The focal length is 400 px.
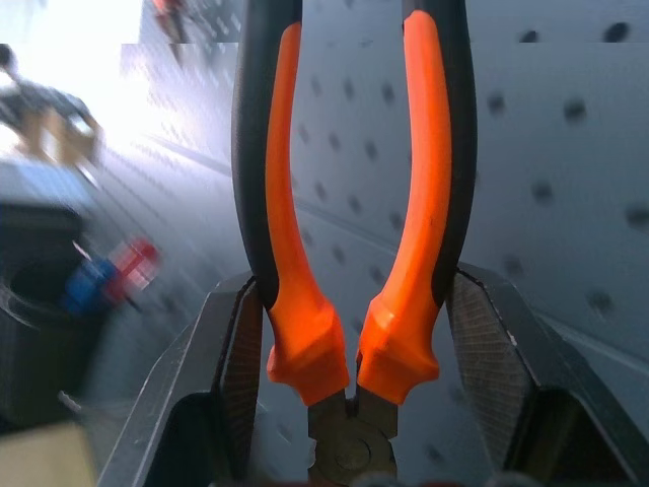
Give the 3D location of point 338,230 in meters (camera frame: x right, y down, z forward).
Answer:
(0.009, -0.006, 0.187)

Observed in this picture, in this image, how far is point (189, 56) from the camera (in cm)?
32.9

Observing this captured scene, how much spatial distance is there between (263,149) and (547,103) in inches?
3.93

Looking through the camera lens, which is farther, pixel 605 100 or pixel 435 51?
pixel 605 100

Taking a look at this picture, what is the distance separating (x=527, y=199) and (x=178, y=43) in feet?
1.09

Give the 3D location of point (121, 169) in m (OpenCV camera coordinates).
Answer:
(-0.241, -0.090, 0.483)

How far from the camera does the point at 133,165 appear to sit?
1.461ft

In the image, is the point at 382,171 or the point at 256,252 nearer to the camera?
the point at 256,252

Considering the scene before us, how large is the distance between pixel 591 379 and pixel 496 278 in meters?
0.03

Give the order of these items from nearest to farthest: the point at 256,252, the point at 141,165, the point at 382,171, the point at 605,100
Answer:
the point at 256,252, the point at 605,100, the point at 382,171, the point at 141,165

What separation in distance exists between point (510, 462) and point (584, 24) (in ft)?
0.41

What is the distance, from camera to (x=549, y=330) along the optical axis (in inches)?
2.71

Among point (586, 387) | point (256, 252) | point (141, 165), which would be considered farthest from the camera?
point (141, 165)

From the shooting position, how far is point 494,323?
72mm

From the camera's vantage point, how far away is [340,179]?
7.42 inches

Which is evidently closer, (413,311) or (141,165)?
(413,311)

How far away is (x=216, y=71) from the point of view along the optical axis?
28.9cm

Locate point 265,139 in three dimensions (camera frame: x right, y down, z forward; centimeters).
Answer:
(-1.0, -2.0, 7.7)

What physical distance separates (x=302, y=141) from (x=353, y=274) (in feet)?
0.26

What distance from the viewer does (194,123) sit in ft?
1.04

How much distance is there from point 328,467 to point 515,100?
0.12 m

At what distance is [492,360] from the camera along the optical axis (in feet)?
0.24

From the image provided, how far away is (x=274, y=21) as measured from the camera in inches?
2.90
